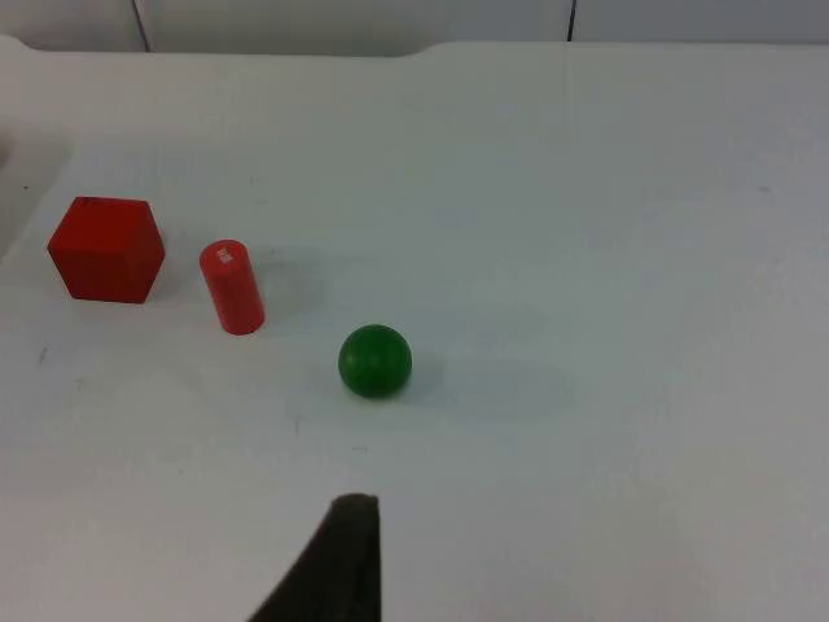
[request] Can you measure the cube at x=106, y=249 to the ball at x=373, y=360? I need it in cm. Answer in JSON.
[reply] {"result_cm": 18.6}
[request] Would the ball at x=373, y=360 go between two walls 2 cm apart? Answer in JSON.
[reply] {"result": false}
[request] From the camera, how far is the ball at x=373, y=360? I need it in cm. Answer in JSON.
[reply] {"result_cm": 44.9}
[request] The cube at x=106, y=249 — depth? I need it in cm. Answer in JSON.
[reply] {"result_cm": 49.3}
